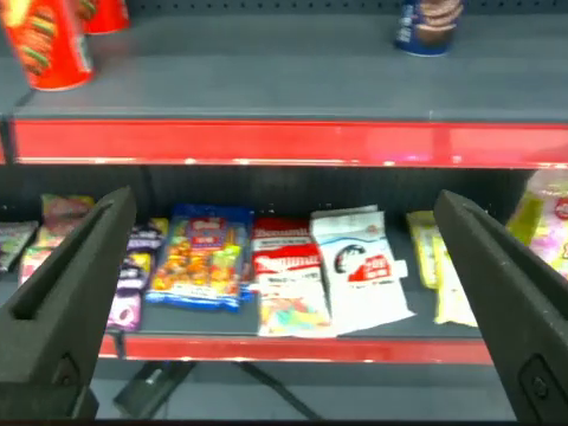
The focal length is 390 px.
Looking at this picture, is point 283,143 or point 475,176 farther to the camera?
point 475,176

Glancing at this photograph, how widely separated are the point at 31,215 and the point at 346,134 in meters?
0.81

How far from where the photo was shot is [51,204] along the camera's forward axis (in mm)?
813

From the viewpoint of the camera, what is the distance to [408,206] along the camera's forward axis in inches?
33.46

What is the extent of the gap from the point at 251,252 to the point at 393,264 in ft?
0.86

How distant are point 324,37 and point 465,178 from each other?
0.46m

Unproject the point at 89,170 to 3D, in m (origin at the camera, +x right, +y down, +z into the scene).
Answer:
(-0.399, -0.086, 0.772)

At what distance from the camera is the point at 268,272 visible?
0.69 metres

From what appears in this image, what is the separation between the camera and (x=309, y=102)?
379 mm

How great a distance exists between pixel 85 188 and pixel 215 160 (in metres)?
0.57

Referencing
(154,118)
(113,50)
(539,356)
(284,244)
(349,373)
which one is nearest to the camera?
(539,356)

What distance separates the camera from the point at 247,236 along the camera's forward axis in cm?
77.3

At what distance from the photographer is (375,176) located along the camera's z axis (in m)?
0.80

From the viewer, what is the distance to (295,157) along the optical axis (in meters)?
0.36

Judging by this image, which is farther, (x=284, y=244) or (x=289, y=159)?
(x=284, y=244)

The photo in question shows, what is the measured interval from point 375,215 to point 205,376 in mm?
598

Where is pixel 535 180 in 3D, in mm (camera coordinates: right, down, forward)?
(419, -54, 678)

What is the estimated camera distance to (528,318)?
0.09 meters

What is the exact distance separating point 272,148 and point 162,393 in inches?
31.43

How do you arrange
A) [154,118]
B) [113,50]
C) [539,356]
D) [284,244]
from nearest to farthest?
[539,356] → [154,118] → [113,50] → [284,244]

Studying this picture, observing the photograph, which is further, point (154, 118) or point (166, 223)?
point (166, 223)

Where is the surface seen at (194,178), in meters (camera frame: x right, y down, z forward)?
(-0.182, -0.070, 0.780)

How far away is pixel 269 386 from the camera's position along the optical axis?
3.198ft
